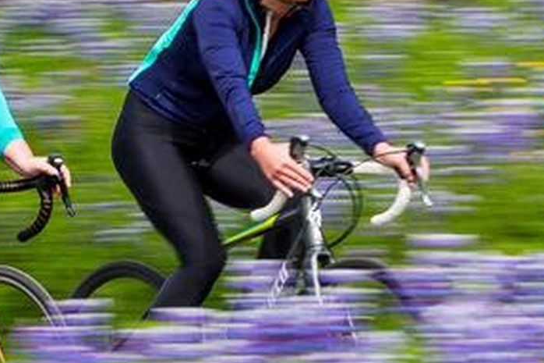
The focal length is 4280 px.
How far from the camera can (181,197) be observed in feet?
48.1

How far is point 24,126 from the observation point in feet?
65.2

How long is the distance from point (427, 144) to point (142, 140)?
13.3ft

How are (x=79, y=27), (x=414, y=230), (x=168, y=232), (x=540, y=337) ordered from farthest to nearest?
(x=79, y=27) > (x=414, y=230) > (x=168, y=232) > (x=540, y=337)

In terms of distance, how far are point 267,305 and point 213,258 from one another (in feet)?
4.21

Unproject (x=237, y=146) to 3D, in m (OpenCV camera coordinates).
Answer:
(-0.12, -0.12, 15.07)

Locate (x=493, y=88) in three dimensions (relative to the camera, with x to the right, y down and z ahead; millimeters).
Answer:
(1043, -436, 20193)

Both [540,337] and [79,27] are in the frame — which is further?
[79,27]

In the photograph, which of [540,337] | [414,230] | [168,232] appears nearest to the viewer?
[540,337]

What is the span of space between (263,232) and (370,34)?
7.54 metres

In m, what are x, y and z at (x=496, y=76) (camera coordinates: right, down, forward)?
(1.08, -0.50, 20.52)

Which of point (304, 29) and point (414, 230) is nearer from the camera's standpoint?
point (304, 29)

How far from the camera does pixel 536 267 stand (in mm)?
13216

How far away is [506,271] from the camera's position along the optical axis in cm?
1312

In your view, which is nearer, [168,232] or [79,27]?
[168,232]

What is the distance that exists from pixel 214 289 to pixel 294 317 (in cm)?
480

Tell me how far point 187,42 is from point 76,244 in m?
3.14

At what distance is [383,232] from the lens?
17561mm

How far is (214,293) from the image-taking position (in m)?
17.0

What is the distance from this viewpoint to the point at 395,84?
2057cm

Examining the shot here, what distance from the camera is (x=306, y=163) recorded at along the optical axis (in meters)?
14.0

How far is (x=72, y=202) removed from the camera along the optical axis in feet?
59.9

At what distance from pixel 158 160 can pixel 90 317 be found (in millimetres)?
1745
